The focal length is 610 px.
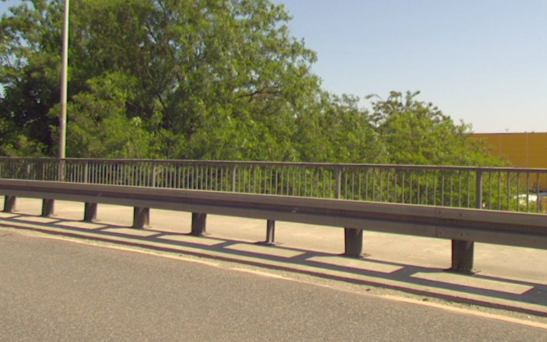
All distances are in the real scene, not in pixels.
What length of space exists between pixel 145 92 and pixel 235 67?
14.2 feet

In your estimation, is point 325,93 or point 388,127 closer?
point 325,93

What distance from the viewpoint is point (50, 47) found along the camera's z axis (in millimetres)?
22378

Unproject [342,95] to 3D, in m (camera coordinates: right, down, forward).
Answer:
(2.67, -2.83, 23.49)

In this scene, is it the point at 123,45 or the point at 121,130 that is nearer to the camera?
the point at 121,130

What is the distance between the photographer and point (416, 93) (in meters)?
37.9

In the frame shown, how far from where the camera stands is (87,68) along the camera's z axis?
18.7 meters

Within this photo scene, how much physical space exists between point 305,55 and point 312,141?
4175 millimetres

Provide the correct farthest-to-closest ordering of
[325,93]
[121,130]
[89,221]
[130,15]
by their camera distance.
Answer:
[325,93]
[130,15]
[121,130]
[89,221]

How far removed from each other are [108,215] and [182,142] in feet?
21.6

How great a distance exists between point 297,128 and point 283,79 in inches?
77.8

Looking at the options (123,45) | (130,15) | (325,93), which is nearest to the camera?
(130,15)

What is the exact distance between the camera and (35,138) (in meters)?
22.4

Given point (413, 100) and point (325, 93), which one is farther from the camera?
point (413, 100)

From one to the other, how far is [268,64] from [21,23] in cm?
1111

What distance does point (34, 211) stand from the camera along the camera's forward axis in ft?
41.2

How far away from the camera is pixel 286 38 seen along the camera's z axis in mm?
22805

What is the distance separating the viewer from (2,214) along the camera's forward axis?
12.1m

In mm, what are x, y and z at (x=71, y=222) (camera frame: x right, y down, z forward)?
(-3442, 848, 10549)

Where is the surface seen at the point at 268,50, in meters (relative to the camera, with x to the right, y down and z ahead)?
(-0.20, -4.52, 23.37)

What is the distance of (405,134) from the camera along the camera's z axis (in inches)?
1167

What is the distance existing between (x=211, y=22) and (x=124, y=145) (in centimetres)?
777

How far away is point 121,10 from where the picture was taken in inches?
817
